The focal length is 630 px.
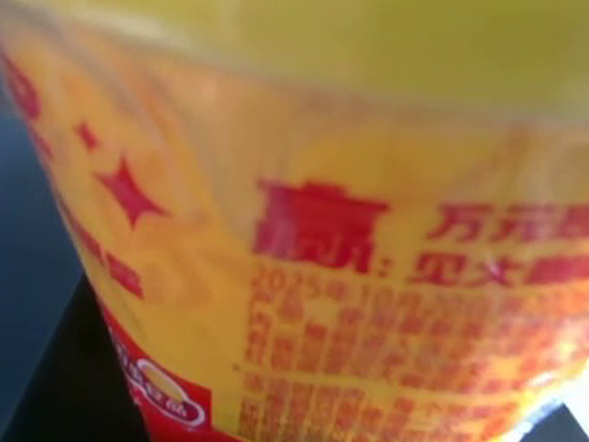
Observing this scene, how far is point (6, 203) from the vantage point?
12.16 inches

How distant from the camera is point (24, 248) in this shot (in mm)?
294

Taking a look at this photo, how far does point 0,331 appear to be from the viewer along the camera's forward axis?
26.2 centimetres

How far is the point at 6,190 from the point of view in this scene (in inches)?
12.37

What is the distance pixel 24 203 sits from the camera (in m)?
0.31
